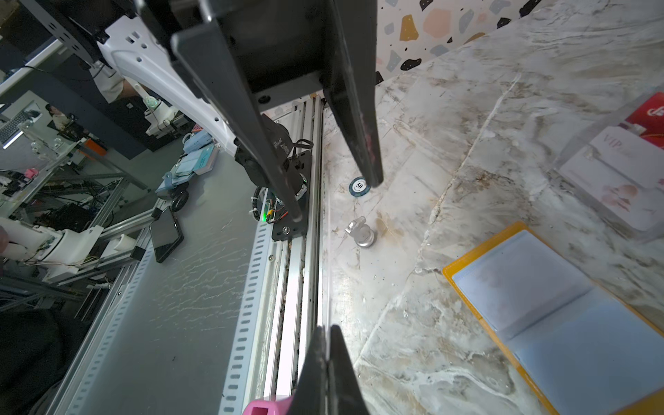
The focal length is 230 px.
Question: The spot at (564, 154) closer than 60 centimeters to the lens? Yes or no?
Answer: yes

Question: The spot at (97, 259): less than 40 centimeters from camera? Yes or no?
Answer: no

Question: What's the distance to the spot at (294, 386) from the camera position? A rough figure will do.
Answer: approximately 29 centimeters

Question: How far is the spot at (382, 258) from where the picture was taken? A rough figure will do.
Answer: approximately 32 centimeters

Question: Measure how far the spot at (97, 259) and the spot at (564, 154) are from each other. A rough figure will do.
Answer: approximately 101 centimeters

Question: Give me the direct distance from the spot at (271, 280) to the spot at (294, 386). A rough figure will do.
Answer: approximately 14 centimeters

Question: Where along the depth axis is the spot at (119, 34), counting from the camera? A rough figure will do.
Answer: approximately 29 centimeters

